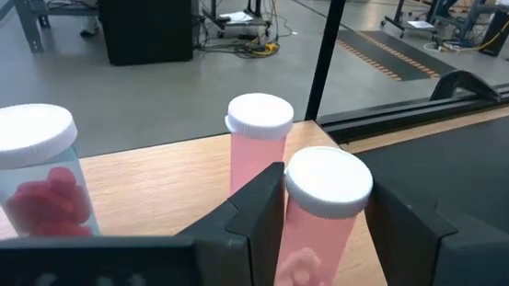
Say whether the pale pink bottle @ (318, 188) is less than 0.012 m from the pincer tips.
No.
